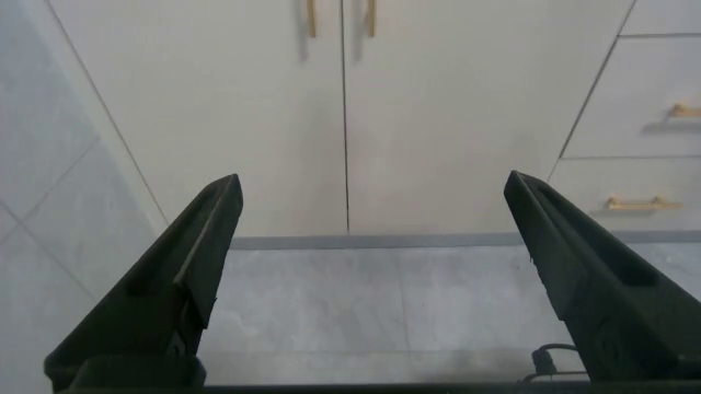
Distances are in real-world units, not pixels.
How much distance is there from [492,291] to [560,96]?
0.45m

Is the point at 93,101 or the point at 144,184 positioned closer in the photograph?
the point at 93,101

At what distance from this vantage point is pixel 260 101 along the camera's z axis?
583 mm

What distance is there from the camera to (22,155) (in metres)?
0.50

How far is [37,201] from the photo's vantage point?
20.45 inches

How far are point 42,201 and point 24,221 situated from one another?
38mm

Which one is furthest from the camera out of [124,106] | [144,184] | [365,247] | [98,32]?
[365,247]

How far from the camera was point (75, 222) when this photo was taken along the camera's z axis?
584 mm

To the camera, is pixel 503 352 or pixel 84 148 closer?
pixel 84 148

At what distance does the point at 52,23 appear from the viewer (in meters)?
0.51

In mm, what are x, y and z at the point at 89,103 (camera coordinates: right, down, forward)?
(-427, -163, 589)

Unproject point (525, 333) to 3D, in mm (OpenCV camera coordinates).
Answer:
(378, 280, 749)

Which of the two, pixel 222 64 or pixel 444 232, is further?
pixel 444 232

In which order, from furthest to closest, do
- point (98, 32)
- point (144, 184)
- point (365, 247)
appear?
point (365, 247), point (144, 184), point (98, 32)

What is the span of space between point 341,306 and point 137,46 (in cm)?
61.6

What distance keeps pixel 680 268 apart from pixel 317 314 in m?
0.90

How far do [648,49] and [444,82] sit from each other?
30.6cm

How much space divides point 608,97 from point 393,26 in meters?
0.38

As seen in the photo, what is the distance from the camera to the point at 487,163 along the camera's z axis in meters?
0.67

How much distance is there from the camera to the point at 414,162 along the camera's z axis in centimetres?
67.1

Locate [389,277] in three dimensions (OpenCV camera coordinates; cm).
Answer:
(10.1, 18.0, 84.8)

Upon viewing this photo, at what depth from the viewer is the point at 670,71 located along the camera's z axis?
552mm

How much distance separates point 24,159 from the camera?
0.50 metres
